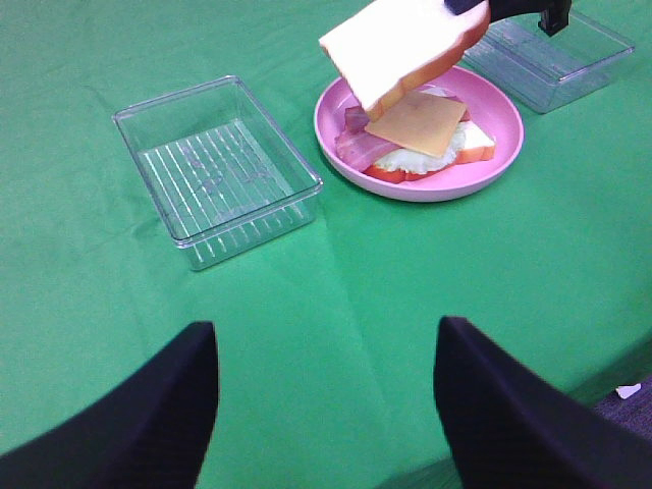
**Question:** Work out how far the spot at pixel (174,357) is from the camera's viewpoint. I need it in inches. No need to be exact. Format: JSON
**Answer:** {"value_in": 4}

**Question:** Work out how far the spot at pixel (563,281) is from the camera's viewpoint. I need it in inches. No need to be exact. Format: JSON
**Answer:** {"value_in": 17}

**Question:** Work out how far the plate at pixel (488,168) is from the camera's viewpoint. I need it in inches. No need to be exact. Format: JSON
**Answer:** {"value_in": 20}

**Question:** Work out how far the spot at pixel (283,359) is from the camera's viewpoint. I need it in inches. No need to be exact. Format: JSON
**Answer:** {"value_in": 15}

**Question:** Work out how far the spot at pixel (23,196) is from the camera's viewpoint. I need it in inches. No need to be exact. Format: JSON
**Answer:** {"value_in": 19}

**Question:** Work out how far the spot at pixel (541,361) is from the camera's viewpoint. I need it in inches. No need to be exact. Format: JSON
**Answer:** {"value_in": 15}

**Question:** Give me the direct distance from the plate at pixel (488,168) to the spot at pixel (174,357). I need it in inches. No need to be exact. Format: JSON
**Answer:** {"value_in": 18}

**Question:** I'm trying to tell which is farther from the camera, the spot at pixel (87,305) or the spot at pixel (357,194). Format: JSON
**Answer:** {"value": "spot at pixel (357,194)"}

